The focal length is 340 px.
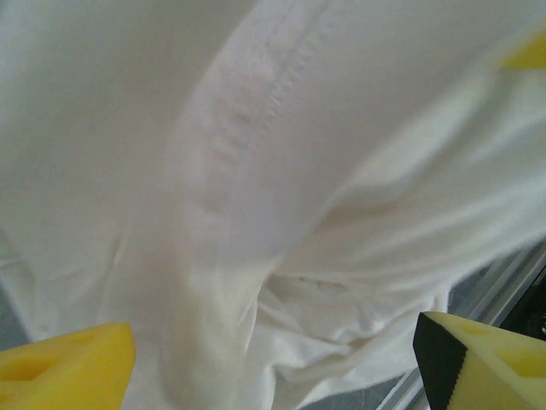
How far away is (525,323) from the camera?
0.36m

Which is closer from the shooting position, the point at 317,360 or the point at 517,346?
the point at 517,346

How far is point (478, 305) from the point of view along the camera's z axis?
35.0 cm

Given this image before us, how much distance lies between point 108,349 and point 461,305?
0.36 meters

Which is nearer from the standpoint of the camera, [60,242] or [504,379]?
[504,379]

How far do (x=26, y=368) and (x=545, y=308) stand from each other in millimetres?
484

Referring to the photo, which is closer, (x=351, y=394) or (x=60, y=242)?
(x=60, y=242)

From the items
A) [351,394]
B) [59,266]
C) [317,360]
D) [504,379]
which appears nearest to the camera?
[504,379]

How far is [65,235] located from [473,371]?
0.681 ft

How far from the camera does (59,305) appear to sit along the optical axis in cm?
19.5

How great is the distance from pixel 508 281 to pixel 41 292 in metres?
0.44

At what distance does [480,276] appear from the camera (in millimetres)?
364

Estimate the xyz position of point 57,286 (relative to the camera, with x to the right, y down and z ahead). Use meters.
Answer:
(-0.124, 0.047, 0.195)

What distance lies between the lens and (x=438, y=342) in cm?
7.8

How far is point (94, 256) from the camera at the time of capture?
0.20 meters

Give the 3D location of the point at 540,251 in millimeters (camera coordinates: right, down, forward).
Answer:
(326, 55, 399)

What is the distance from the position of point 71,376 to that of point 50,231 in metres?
0.16

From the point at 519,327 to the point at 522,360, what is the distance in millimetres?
383

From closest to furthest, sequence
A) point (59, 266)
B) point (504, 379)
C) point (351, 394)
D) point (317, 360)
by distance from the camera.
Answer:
point (504, 379)
point (59, 266)
point (317, 360)
point (351, 394)

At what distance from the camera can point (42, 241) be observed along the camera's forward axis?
192 mm

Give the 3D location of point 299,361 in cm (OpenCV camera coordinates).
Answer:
(2.0, 10.0, 21.4)

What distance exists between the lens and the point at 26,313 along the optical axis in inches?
7.42

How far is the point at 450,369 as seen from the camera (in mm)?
73
